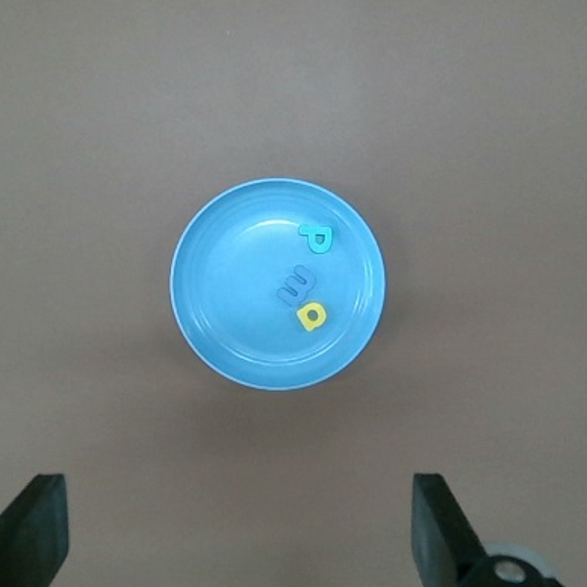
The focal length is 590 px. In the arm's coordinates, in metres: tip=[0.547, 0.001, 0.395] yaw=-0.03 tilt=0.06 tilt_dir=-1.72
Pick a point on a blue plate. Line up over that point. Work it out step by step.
Blue plate: pixel (279, 267)
Going straight down, the gripper lands at: (270, 269)
Offset right in the picture ≈ 0.008 m
Offset up in the picture ≈ 0.002 m
Picture right, in the arm's axes = (cos(yaw), sin(yaw)) = (cos(-0.03), sin(-0.03)) = (1.000, -0.030)
Picture up, in the arm's axes = (-sin(yaw), cos(yaw)) = (0.030, 1.000)
Move = offset right × picture right + offset up × picture up = 0.008 × (1.000, -0.030) + 0.002 × (0.030, 1.000) = (0.008, 0.002) m
Goal = tip + move = (0.547, 0.001) + (0.008, 0.002) = (0.555, 0.003) m
Distance to move = √(0.008² + 0.002²) = 0.008 m
Lined up before the move (within 0.02 m)? 0.008 < 0.02, so yes
